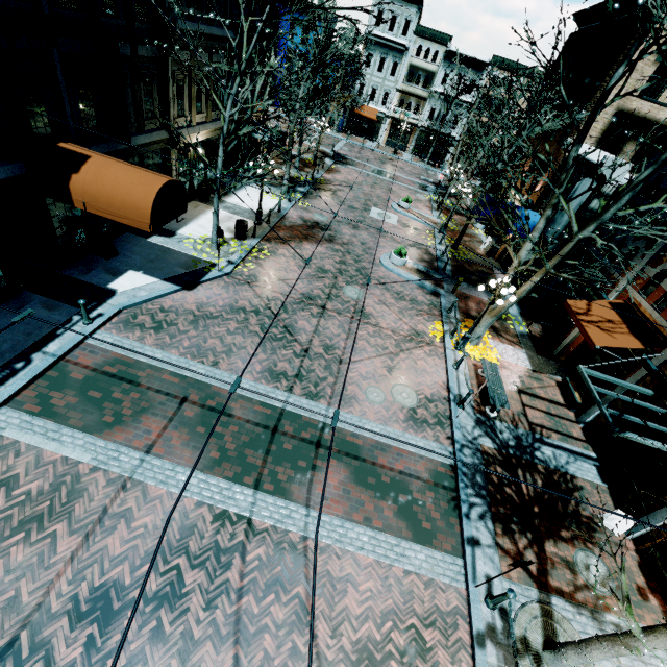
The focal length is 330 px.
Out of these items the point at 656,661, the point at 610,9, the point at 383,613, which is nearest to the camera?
the point at 383,613

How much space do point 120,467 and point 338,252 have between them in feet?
46.6

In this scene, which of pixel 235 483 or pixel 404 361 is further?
pixel 404 361

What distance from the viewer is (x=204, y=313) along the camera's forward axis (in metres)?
12.3

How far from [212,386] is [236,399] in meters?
0.86

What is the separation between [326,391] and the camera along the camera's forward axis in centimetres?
1103

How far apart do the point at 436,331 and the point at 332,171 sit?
21234 millimetres

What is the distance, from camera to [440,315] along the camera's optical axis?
16422 millimetres

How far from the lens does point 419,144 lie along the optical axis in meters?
43.9

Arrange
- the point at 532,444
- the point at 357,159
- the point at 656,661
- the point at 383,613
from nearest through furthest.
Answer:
the point at 383,613 → the point at 656,661 → the point at 532,444 → the point at 357,159

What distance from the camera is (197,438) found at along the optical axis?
8.74 metres

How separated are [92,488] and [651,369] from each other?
15809mm

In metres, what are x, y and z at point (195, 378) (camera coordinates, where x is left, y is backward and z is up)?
(4.17, -10.08, -1.37)

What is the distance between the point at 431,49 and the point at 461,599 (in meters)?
50.0

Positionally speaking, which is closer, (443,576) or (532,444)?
(443,576)

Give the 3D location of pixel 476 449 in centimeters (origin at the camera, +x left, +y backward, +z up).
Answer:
(-457, -1064, -371)

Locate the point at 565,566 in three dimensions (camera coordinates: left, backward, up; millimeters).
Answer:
(-5981, -8602, -6008)

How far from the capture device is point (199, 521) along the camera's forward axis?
24.1ft

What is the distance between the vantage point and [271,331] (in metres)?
12.5

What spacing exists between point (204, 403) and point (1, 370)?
16.7 feet

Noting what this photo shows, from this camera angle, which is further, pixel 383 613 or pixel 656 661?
pixel 656 661

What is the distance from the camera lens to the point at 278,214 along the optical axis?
19984mm

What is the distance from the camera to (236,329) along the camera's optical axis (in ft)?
39.6
